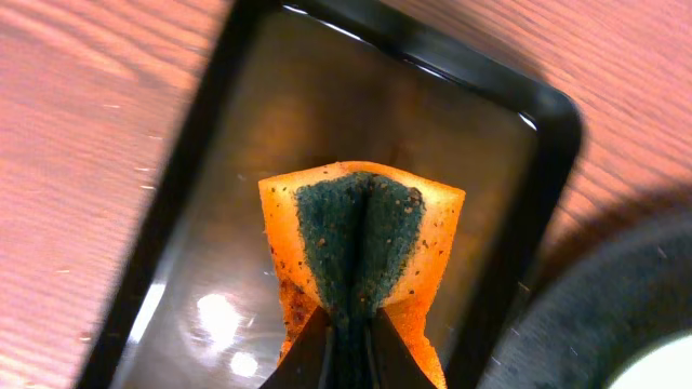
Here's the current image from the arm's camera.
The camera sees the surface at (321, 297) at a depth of 3 in.
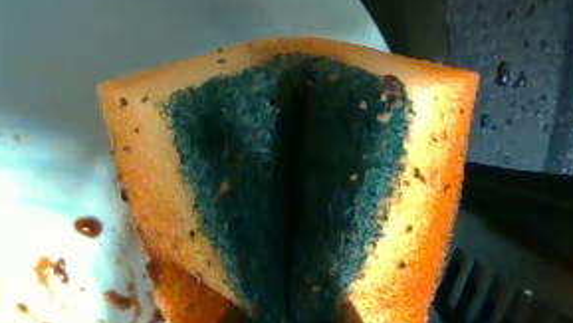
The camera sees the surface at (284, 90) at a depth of 3 in.
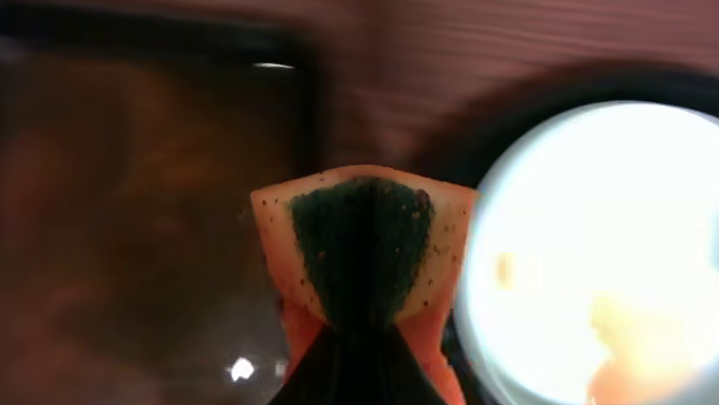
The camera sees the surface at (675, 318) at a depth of 9 in.
